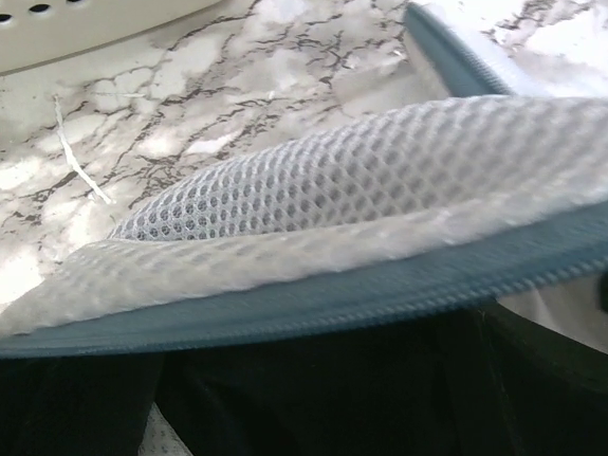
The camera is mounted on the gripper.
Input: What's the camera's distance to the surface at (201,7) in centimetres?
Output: 17.3cm
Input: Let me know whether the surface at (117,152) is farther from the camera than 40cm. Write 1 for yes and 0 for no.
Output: 0
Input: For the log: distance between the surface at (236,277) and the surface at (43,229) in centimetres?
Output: 12.6cm
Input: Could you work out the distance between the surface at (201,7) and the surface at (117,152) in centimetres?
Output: 6.2cm
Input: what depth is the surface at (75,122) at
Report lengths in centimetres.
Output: 16.8cm
